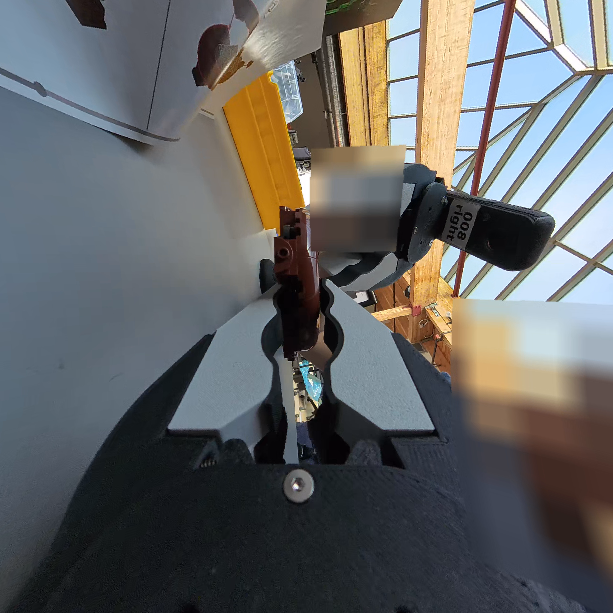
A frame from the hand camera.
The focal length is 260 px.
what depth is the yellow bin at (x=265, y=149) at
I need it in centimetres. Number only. 49.5
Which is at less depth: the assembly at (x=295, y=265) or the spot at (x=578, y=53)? assembly at (x=295, y=265)
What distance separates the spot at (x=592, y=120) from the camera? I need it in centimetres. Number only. 439.4
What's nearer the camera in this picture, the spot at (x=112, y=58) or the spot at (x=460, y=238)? spot at (x=112, y=58)
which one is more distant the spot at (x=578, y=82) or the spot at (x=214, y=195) spot at (x=578, y=82)
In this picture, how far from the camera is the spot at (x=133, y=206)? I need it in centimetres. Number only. 15.0
